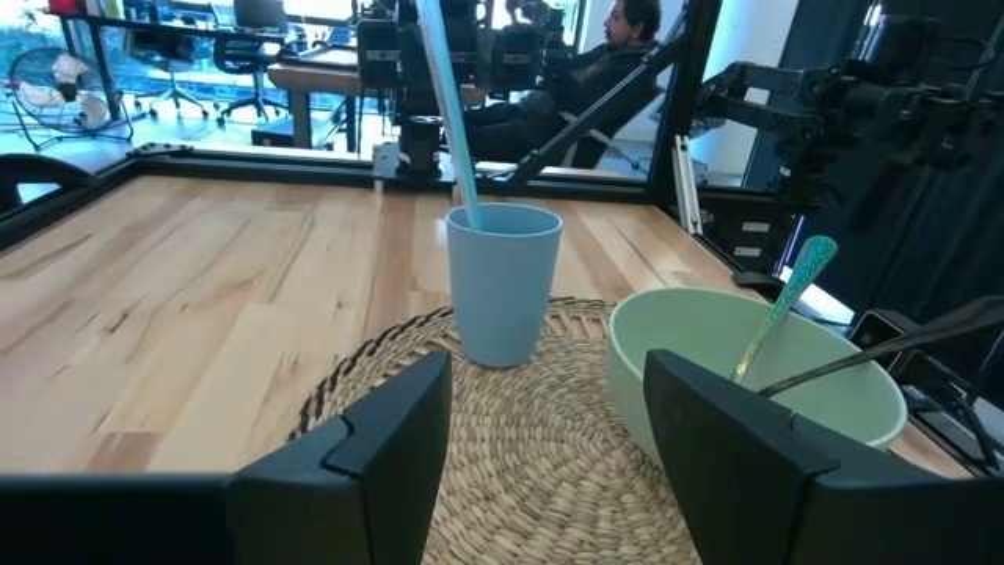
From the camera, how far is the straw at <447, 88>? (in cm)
Roughly 28.1 centimetres from the viewpoint.
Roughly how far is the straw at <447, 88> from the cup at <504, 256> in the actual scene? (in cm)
Just about 10.3 centimetres.
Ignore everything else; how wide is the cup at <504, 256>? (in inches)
It's about 2.7 inches across.
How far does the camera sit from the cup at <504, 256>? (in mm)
Roughly 317 millimetres.
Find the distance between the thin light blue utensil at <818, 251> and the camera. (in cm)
Roughly 33.7 centimetres from the viewpoint.
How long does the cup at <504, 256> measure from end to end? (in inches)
around 4.6 inches
